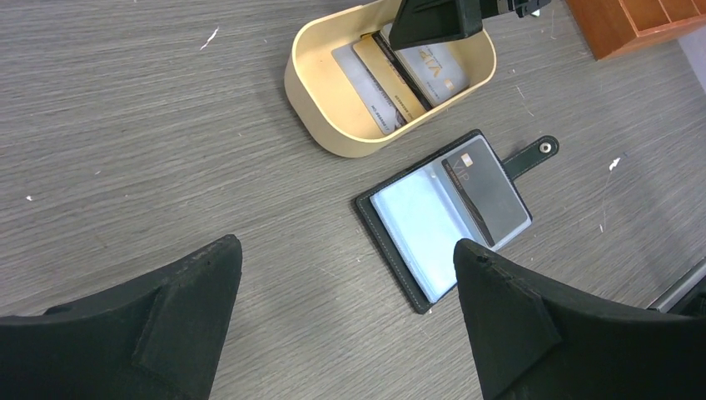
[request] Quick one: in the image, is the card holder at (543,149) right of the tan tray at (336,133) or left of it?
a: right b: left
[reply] a
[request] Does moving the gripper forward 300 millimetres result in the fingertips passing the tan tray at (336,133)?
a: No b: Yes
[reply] b
